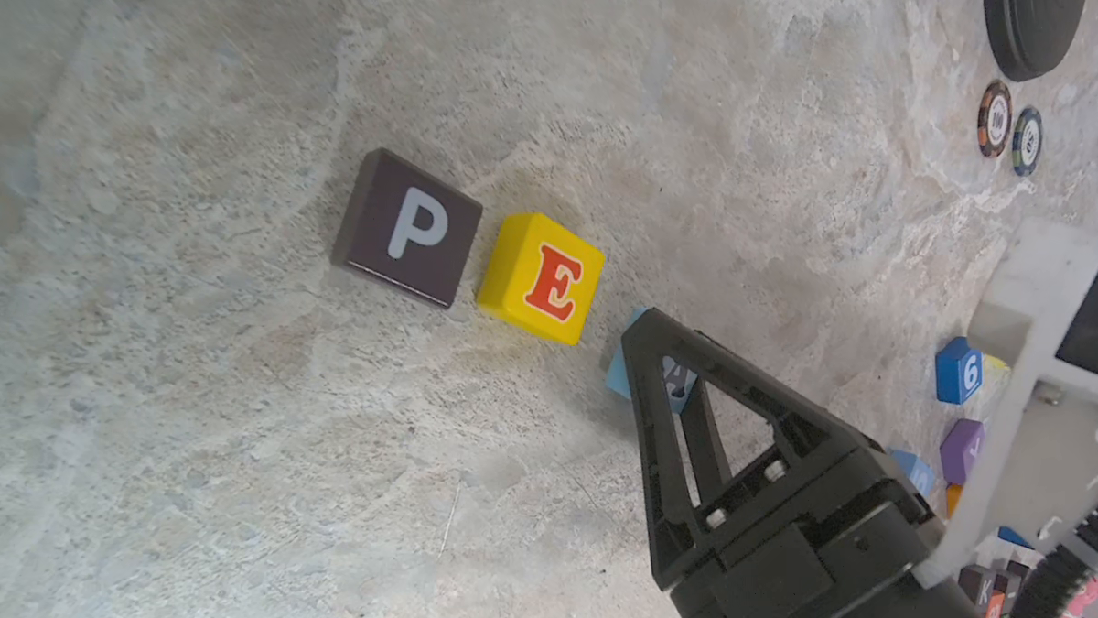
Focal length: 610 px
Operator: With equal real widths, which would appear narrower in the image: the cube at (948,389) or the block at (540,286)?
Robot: The cube.
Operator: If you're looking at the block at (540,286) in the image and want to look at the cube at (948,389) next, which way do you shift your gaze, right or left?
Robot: Right.
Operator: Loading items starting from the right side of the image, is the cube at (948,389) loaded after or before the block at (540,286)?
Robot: Before.
